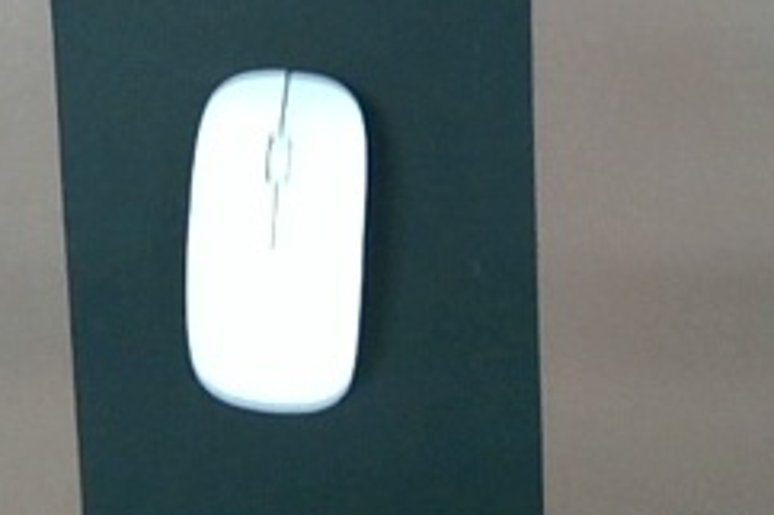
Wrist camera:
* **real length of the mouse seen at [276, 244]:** 11.3 cm
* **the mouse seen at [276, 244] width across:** 5.8 cm
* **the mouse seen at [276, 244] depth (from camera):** 40.1 cm
